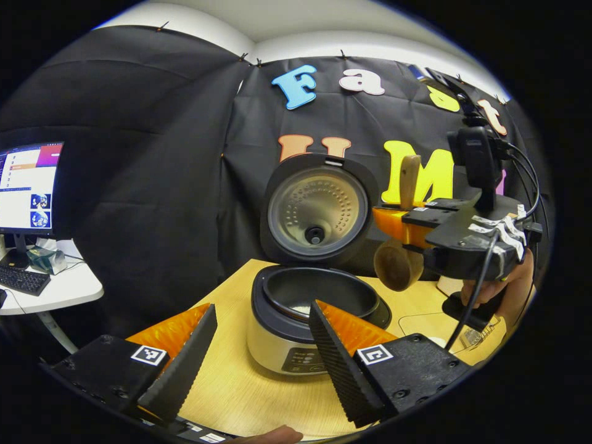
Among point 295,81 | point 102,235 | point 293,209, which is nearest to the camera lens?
point 293,209

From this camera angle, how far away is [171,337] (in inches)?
2.92

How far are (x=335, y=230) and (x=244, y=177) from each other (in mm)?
556

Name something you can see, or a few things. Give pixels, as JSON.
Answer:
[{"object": "monitor", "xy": [18, 187]}, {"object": "white desk", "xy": [58, 287]}, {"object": "light wooden table", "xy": [237, 383]}, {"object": "rice cooker", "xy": [305, 308]}]

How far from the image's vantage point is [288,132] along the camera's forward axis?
779 millimetres

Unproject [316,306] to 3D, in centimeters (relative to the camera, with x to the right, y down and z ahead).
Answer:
(1.7, 7.2, 13.4)

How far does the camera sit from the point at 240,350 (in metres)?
0.254

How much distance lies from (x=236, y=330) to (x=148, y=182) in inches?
25.32

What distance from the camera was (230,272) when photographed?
85.6 centimetres

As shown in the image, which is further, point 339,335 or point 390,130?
point 390,130

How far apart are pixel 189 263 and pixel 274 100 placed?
38.03 inches

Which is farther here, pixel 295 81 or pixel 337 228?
pixel 295 81

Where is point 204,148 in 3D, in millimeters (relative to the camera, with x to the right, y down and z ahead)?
(-385, -364, 723)

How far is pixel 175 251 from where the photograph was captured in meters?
0.675

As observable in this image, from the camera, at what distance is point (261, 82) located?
792 millimetres

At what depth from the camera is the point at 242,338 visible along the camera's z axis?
0.287 metres

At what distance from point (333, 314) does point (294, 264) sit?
0.789 feet

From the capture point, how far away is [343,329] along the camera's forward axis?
0.327ft
